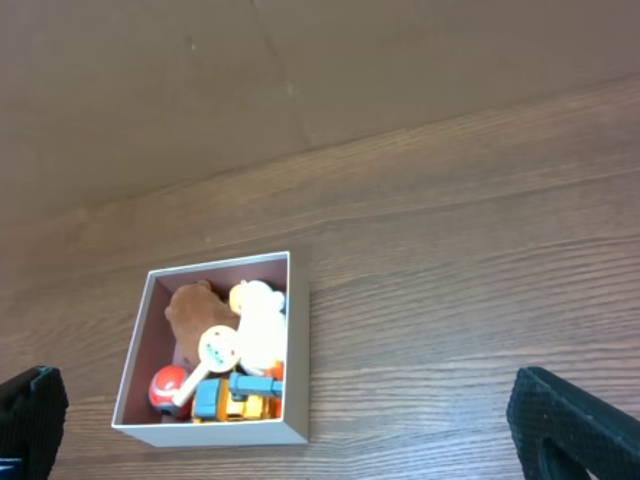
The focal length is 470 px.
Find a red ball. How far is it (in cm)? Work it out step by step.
Location: (166, 382)
Endpoints: (169, 366), (169, 414)
Size in pixels = 414 - 366 = 48 px
Actual size ≈ 5.2 cm
Distance = focal length × actual size / size in pixels = 470 × 5.2 / 48 = 50.9 cm
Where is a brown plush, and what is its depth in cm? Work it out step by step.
Location: (195, 311)
Endpoints: (174, 338), (219, 299)
Size in pixels = √((219 - 174)² + (338 - 299)²) = 60 px
Actual size ≈ 6.9 cm
Distance = focal length × actual size / size in pixels = 470 × 6.9 / 60 = 54.0 cm
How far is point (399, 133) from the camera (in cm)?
73.1
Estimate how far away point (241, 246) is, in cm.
70.0
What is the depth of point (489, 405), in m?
0.47
